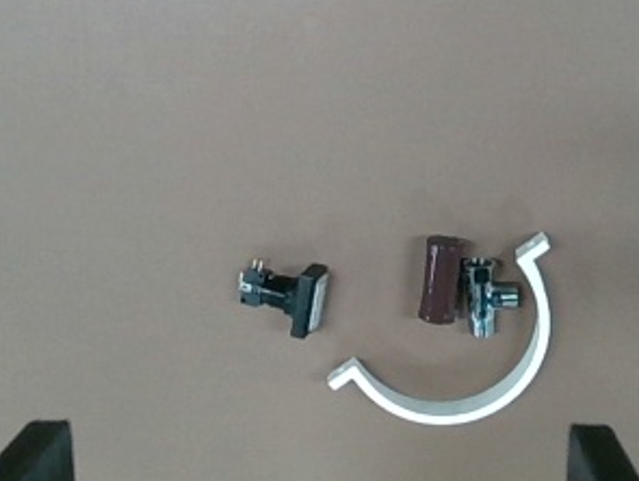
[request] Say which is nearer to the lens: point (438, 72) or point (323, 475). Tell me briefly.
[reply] point (438, 72)
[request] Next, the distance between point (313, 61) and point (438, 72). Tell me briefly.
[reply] Approximately 4 inches.
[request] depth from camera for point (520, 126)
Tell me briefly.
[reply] Around 24 inches.
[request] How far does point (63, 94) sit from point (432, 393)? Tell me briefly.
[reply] About 14 inches.
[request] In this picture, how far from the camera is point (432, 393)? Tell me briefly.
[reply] The camera is 26 inches from point (432, 393).
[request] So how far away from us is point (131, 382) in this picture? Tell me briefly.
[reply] I'd estimate 28 inches.
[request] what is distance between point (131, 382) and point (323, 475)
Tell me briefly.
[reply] It comes to 7 inches.
